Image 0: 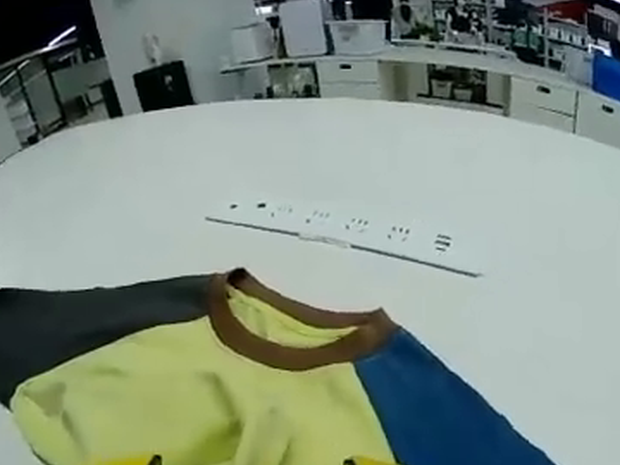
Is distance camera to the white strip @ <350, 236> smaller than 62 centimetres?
Yes

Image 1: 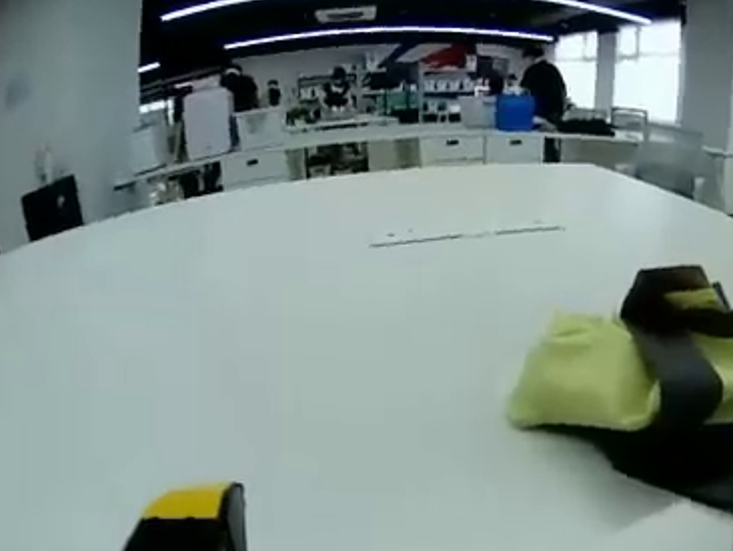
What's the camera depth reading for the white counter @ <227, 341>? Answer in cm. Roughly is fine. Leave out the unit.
41

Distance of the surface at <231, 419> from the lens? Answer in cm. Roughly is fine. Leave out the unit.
29

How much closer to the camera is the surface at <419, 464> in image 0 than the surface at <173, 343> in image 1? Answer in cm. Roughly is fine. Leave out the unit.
27

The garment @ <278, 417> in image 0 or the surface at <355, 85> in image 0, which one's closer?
garment @ <278, 417> in image 0

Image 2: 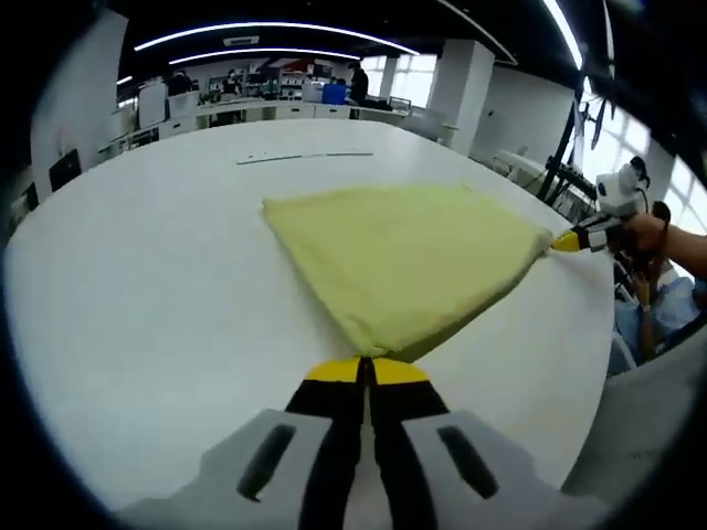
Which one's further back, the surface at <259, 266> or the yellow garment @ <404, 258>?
yellow garment @ <404, 258>

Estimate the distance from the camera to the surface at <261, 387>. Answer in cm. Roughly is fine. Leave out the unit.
10

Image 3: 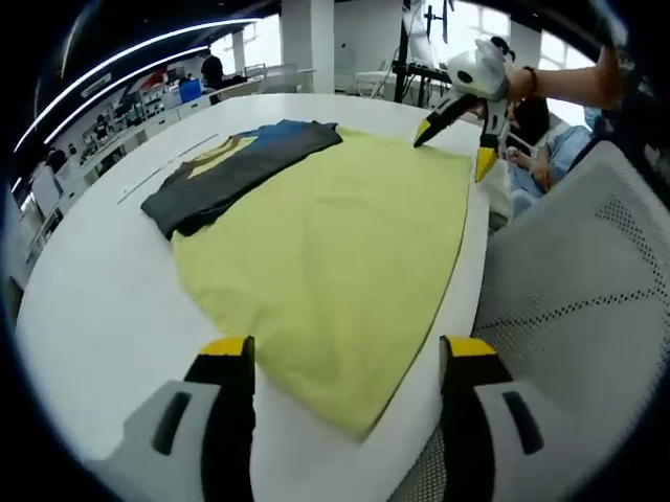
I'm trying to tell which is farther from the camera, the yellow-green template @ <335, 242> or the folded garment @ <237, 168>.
folded garment

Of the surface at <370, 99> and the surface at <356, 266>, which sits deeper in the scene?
surface at <370, 99>

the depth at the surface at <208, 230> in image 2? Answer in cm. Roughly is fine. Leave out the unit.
19

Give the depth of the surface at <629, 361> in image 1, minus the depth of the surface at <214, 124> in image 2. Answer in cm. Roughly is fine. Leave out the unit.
-301

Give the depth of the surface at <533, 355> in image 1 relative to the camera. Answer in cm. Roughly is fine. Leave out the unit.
25

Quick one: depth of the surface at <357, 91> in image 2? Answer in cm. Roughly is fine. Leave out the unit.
270

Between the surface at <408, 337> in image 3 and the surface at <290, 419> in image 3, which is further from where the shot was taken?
surface at <408, 337> in image 3

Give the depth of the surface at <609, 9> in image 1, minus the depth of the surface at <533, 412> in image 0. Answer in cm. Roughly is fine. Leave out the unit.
392

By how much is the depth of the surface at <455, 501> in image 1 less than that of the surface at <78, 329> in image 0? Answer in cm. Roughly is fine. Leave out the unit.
6

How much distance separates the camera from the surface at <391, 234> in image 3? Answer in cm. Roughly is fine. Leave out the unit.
19

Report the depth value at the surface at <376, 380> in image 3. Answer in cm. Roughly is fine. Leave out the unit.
11

